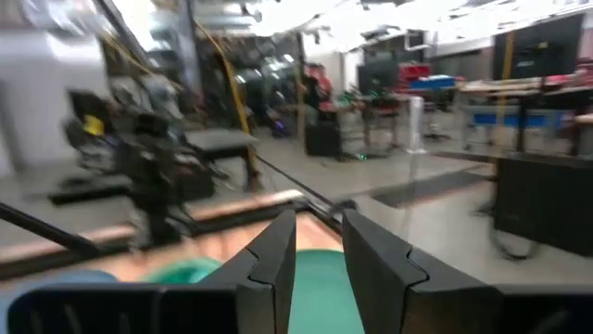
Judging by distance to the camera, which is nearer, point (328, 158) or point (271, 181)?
point (271, 181)

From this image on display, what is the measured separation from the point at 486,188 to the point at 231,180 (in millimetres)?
2789

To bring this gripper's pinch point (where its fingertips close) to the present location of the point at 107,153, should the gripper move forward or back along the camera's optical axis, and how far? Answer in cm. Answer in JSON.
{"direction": "forward", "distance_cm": 36.8}

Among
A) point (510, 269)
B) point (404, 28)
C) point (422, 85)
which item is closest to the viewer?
point (510, 269)

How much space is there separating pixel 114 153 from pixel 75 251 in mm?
299

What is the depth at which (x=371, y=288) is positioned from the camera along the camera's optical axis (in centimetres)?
7.8

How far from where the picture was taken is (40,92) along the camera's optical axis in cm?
451.5

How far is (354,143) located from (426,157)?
3.627 ft

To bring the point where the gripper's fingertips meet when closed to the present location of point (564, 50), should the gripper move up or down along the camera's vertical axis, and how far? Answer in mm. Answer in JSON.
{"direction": "up", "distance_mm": 967}

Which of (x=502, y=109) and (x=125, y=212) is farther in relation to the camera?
(x=502, y=109)

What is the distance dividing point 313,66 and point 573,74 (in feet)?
10.863

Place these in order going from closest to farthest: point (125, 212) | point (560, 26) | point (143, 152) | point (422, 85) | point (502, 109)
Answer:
point (143, 152)
point (125, 212)
point (560, 26)
point (502, 109)
point (422, 85)

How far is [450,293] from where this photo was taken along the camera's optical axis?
0.047m

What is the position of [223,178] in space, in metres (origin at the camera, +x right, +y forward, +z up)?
(-0.866, 3.694, -0.111)

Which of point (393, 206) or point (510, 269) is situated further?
point (393, 206)

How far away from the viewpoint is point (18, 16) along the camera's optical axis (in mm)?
4205

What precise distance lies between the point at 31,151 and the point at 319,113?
14.958ft

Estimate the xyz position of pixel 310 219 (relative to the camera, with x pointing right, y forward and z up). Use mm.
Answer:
(41, 753, -124)

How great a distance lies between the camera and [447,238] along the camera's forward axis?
2.167 meters

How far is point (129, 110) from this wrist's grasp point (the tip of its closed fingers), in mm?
545

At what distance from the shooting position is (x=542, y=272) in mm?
1728

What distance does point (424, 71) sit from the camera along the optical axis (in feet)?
14.644

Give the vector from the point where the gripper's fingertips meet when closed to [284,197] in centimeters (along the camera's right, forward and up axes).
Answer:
(-3.8, 76.7, -6.2)

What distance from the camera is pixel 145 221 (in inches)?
25.84

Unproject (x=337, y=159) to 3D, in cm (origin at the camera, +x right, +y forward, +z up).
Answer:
(66.0, 457.7, 15.9)

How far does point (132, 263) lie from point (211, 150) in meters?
0.564

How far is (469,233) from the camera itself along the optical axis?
2229 mm
